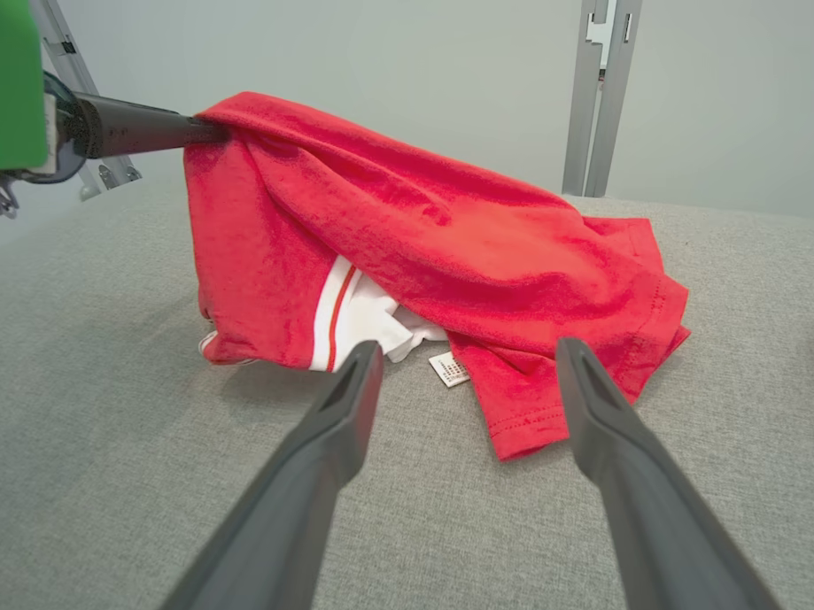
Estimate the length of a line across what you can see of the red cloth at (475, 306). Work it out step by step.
True size ≈ 27.2 cm
Edge pixels: (190, 212), (656, 367)
Size in pixels = √((656 − 190)² + (367 − 212)²) = 491 px
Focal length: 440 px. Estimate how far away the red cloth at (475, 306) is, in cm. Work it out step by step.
Distance from the camera = focal length × true size ÷ size in pixels = 440 × 27.2 ÷ 491 = 24.4 cm
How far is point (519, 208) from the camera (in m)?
0.31
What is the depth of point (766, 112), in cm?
61.2
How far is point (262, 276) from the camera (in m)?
0.25
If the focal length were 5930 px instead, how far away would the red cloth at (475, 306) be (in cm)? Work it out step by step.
Distance from the camera = focal length × true size ÷ size in pixels = 5930 × 27.2 ÷ 491 = 328.5 cm
